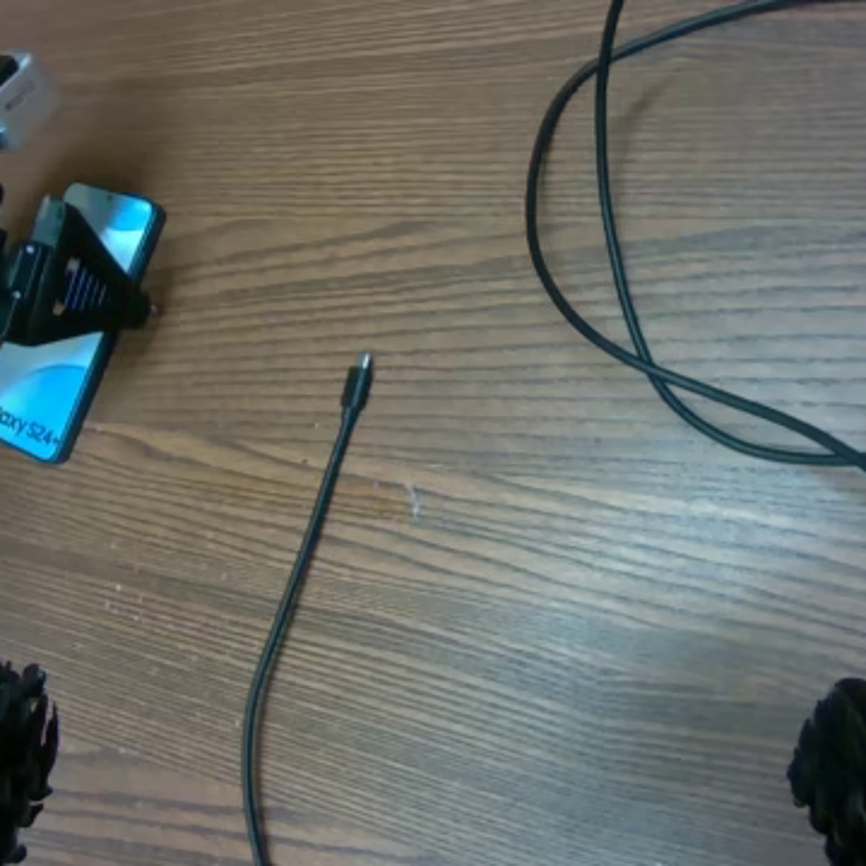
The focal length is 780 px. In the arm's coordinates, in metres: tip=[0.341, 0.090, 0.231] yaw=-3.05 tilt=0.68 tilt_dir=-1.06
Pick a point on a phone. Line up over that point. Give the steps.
Phone: at (42, 383)
Going straight down, the gripper lands at: (630, 620)
Gap right in the picture ~ -0.318 m
Gap up in the picture ~ 0.121 m
Picture right, in the arm's axes = (cos(yaw), sin(yaw)) = (cos(-3.05), sin(-3.05)) = (-0.996, -0.091)
Picture up, in the arm's axes = (-sin(yaw), cos(yaw)) = (0.091, -0.996)
Move = gap right * picture right + gap up * picture up = -0.318 * (-0.996, -0.091) + 0.121 * (0.091, -0.996) = (0.328, -0.092) m
Target = tip + move = (0.341, 0.090) + (0.328, -0.092) = (0.669, -0.002) m
Distance to move = sqrt(0.328**2 + (-0.092)**2) = 0.341 m
Lined up to begin with (within 0.02 m)? 0.341 >= 0.02, so no
